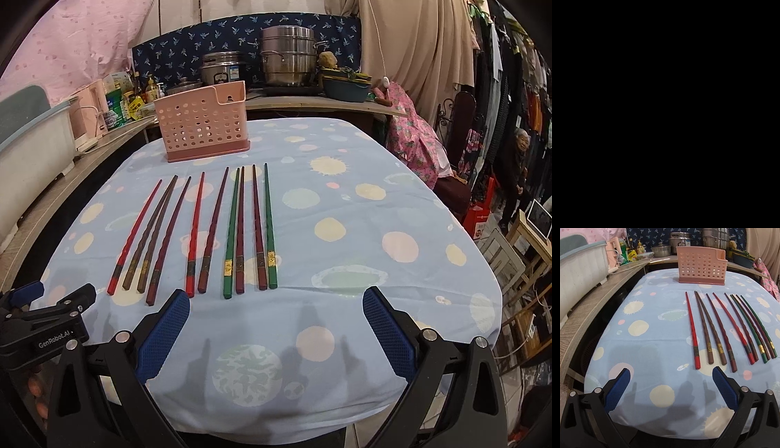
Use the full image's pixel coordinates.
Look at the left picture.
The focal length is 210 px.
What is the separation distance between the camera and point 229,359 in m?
0.14

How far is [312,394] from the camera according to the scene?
0.12 metres

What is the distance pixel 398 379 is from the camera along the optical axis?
4.45 inches

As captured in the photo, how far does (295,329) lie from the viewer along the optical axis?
15.5cm

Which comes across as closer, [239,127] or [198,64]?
[239,127]

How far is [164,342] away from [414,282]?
20.9 cm

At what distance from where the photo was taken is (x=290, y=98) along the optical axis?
77.5 cm

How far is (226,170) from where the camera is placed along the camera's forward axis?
0.34 meters

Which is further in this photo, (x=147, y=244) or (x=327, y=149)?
(x=327, y=149)

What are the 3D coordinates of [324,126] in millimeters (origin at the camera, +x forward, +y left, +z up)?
(532, -130, 291)

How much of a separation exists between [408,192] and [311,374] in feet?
0.96

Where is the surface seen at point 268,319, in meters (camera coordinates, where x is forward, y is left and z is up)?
(0.163, 0.007, -0.071)

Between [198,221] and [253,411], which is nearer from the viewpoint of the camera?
[253,411]

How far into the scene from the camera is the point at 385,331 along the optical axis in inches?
3.20

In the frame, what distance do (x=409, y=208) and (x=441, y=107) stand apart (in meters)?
1.35

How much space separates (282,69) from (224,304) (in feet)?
3.23

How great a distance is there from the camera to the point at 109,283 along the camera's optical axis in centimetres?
18.4

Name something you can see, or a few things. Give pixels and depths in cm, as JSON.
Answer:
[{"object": "bench", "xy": [379, 207], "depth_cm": 26.0}, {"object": "pink perforated utensil holder", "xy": [202, 126], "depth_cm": 36.5}, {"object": "chopsticks", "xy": [210, 234], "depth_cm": 23.2}]
